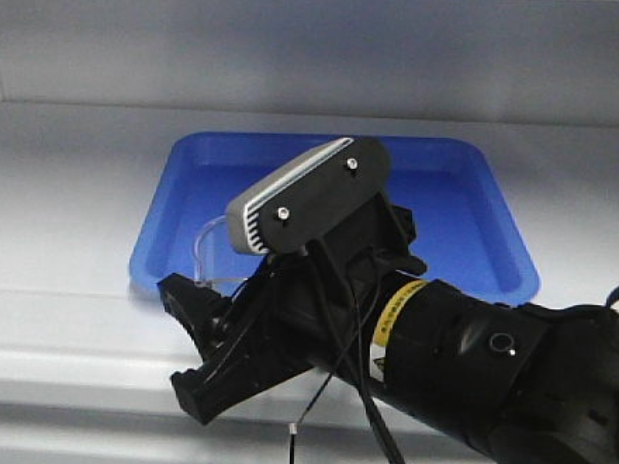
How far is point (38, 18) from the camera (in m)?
0.882
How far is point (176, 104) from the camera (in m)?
0.909
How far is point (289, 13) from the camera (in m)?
0.852
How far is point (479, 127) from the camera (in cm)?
85.7
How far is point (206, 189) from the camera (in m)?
0.728
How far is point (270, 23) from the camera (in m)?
0.859
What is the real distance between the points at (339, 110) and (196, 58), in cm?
19.6
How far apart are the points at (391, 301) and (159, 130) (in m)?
0.582
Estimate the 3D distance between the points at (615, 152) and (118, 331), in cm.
59.3
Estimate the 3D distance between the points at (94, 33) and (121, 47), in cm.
3.8
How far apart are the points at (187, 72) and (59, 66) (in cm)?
16.9
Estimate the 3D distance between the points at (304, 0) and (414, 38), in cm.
14.2
